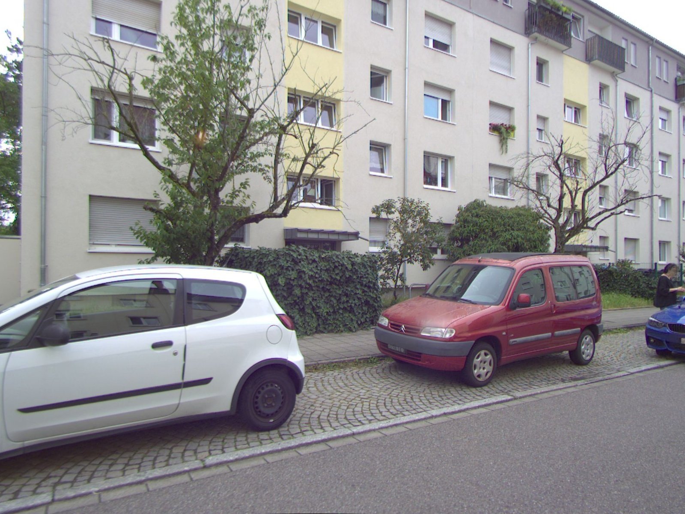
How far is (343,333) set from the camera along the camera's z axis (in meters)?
8.33

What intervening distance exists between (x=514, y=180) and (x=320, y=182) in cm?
745

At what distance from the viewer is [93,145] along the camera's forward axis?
10791mm

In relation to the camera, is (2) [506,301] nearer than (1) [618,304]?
Yes

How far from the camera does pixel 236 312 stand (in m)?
3.83

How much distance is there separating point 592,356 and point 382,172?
33.6 feet

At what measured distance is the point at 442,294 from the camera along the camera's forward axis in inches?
250

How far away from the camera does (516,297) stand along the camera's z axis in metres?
5.97

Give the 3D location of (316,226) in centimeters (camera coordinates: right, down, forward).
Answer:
(-90, -101, 1454)

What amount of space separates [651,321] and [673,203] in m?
27.3

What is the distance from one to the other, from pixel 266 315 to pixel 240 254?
555cm

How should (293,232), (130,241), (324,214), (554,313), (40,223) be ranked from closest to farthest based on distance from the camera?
(554,313) → (40,223) → (130,241) → (293,232) → (324,214)

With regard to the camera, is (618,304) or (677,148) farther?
(677,148)

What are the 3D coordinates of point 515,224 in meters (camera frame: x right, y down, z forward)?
(6.23, -1.14, 15.63)

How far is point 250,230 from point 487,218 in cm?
862

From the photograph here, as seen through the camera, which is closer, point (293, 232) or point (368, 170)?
point (293, 232)

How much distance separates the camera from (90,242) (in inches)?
432

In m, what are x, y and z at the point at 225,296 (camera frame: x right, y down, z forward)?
(-1.27, 0.41, 4.50)

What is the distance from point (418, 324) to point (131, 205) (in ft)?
30.5

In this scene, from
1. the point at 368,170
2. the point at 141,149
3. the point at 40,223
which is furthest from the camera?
the point at 368,170

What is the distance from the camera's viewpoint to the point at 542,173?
72.0 ft

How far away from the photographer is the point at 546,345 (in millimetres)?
6720

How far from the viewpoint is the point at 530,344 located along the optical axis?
21.0 feet
